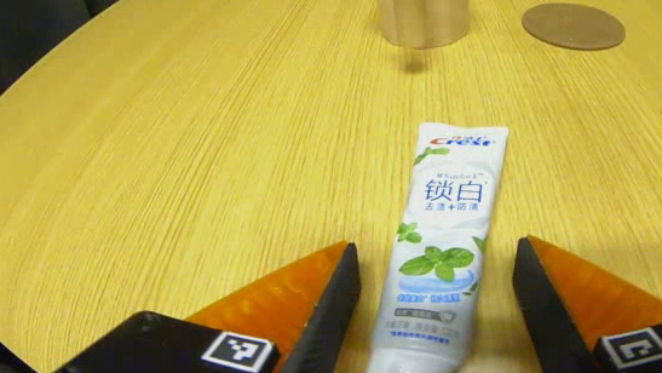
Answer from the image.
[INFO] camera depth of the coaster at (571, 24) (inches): 9.7
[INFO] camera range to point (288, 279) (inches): 5.3
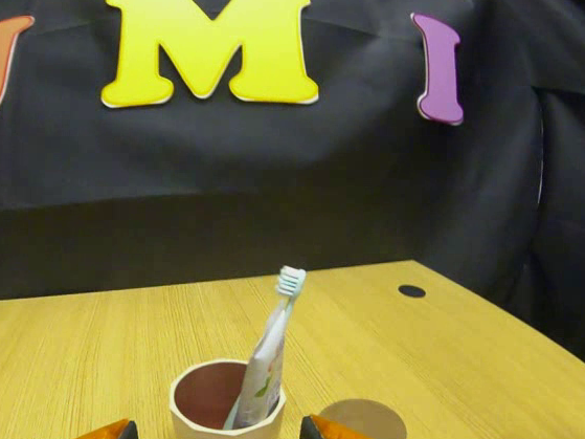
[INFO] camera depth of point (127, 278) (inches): 18.9
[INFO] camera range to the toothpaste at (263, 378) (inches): 6.1
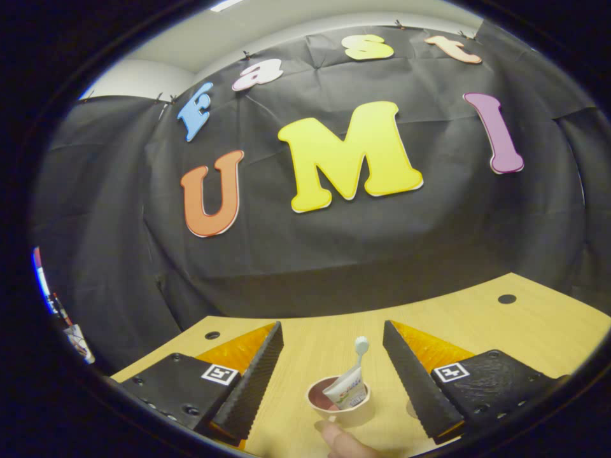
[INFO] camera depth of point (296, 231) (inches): 23.1
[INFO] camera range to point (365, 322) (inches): 19.1
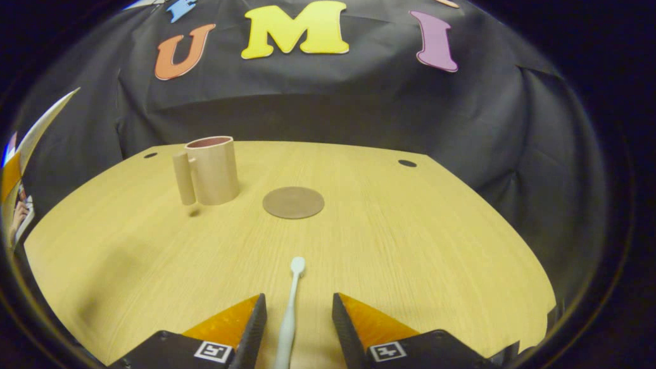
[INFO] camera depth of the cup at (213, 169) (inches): 10.3
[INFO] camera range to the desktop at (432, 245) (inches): 9.3
